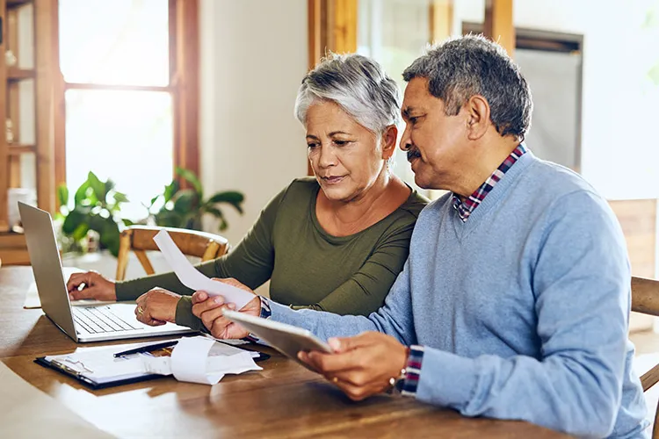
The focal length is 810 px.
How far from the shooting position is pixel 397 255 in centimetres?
193

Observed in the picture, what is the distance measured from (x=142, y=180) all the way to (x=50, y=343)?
3.24 m

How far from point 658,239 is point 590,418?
109 inches

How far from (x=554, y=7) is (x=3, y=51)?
267 cm

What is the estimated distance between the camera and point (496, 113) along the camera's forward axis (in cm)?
151

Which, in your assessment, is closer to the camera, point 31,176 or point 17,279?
point 17,279

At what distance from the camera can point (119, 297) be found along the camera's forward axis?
7.46 feet

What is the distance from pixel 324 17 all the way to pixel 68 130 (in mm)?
1788

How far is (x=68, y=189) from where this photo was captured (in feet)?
15.2

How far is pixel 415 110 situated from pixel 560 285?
1.59 feet

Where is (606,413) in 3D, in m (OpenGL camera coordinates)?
(0.42, -0.29, -1.22)

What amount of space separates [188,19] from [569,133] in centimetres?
230

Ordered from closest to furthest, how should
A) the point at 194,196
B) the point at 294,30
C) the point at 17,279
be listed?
the point at 17,279, the point at 294,30, the point at 194,196

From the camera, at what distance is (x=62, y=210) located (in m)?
4.48

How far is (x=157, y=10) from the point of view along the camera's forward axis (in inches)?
189

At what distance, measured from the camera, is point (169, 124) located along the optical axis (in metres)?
4.90

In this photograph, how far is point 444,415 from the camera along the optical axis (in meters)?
1.19

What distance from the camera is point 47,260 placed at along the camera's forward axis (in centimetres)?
182

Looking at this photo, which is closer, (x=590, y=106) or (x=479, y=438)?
(x=479, y=438)

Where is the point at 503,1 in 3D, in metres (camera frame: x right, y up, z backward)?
(0.61, 0.77, -2.85)

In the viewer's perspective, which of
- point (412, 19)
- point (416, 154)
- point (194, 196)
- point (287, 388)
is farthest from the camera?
point (194, 196)

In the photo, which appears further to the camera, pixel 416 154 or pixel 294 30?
pixel 294 30

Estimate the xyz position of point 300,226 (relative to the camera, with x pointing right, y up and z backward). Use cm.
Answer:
(-8, -2, -219)
